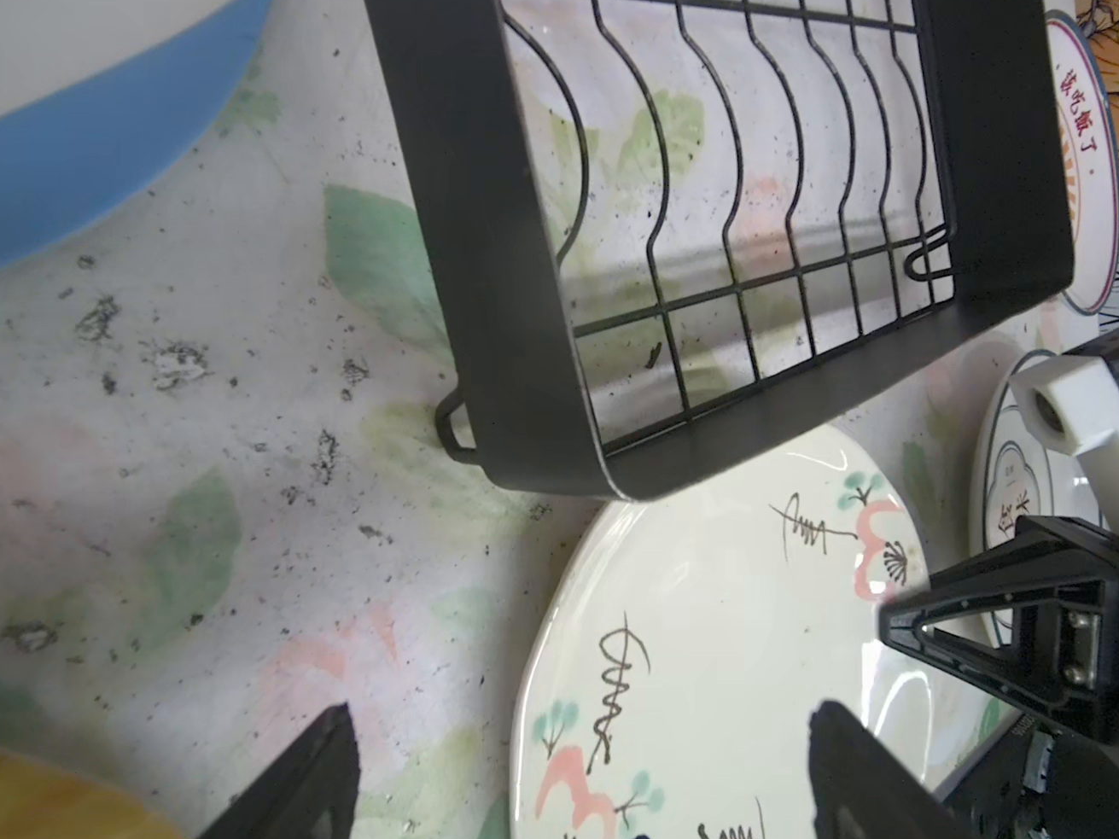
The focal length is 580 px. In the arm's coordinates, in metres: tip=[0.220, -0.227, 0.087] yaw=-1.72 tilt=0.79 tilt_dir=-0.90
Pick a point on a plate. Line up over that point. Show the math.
Plate: pixel (707, 629)
Where the gripper would land: (423, 633)
Error right in the image ≈ 0.100 m
Error up in the image ≈ -0.014 m
Image right, in the arm's axes = (cos(yaw), sin(yaw)) = (cos(-1.72), sin(-1.72)) = (-0.149, -0.989)
Image up, in the arm's axes = (-sin(yaw), cos(yaw)) = (0.989, -0.149)
Move = error right × image right + error up × image up = 0.100 × (-0.149, -0.989) + (-0.014) × (0.989, -0.149) = (-0.029, -0.097) m
New position = tip + move = (0.220, -0.227) + (-0.029, -0.097) = (0.191, -0.324) m
Length of the move = √((-0.029)² + (-0.097)²) = 0.101 m
Lined up before the move (within 0.02 m)? 0.101 ≥ 0.02, so no
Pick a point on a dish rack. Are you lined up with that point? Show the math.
Dish rack: pixel (730, 124)
Where the gripper would land: (423, 633)
Error right in the image ≈ 0.116 m
Error up in the image ≈ 0.165 m
Image right, in the arm's axes = (cos(yaw), sin(yaw)) = (cos(-1.72), sin(-1.72)) = (-0.149, -0.989)
Image up, in the arm's axes = (-sin(yaw), cos(yaw)) = (0.989, -0.149)
Move = error right × image right + error up × image up = 0.116 × (-0.149, -0.989) + 0.165 × (0.989, -0.149) = (0.146, -0.139) m
New position = tip + move = (0.220, -0.227) + (0.146, -0.139) = (0.366, -0.366) m
Length of the move = √(0.146² + (-0.139)²) = 0.202 m
Lined up (within 0.02 m)? 0.202 ≥ 0.02, so no
